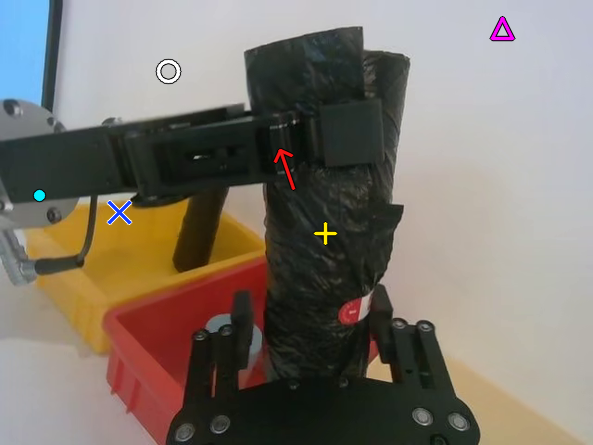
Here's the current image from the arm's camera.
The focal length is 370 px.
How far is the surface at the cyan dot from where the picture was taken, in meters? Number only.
0.142

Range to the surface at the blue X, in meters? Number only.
0.470

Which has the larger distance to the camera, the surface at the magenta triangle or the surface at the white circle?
surface at the white circle

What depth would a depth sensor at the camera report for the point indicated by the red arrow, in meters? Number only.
0.114

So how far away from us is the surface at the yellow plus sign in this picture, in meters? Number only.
0.123

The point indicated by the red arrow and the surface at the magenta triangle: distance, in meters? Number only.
0.313

